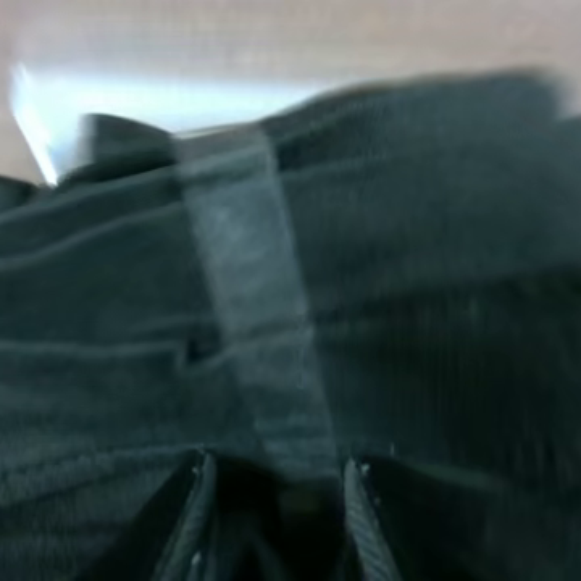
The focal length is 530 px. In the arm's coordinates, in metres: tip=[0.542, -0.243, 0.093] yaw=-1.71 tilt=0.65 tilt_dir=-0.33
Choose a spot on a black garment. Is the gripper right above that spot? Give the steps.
Black garment: pixel (375, 339)
Spot straight below the gripper: (248, 437)
Gap right in the picture: about 0.046 m
Gap up in the picture: about 0.034 m
Picture right, in the arm's axes = (cos(yaw), sin(yaw)) = (cos(-1.71), sin(-1.71)) = (-0.139, -0.990)
Picture up, in the arm's axes = (-sin(yaw), cos(yaw)) = (0.990, -0.139)
Move = gap right * picture right + gap up * picture up = 0.046 * (-0.139, -0.990) + 0.034 * (0.990, -0.139) = (0.027, -0.050) m
New position = tip + move = (0.542, -0.243) + (0.027, -0.050) = (0.569, -0.293) m
Distance to move = sqrt(0.027^2 + (-0.050)^2) = 0.057 m
Lined up (within 0.02 m)? 0.057 >= 0.02, so no
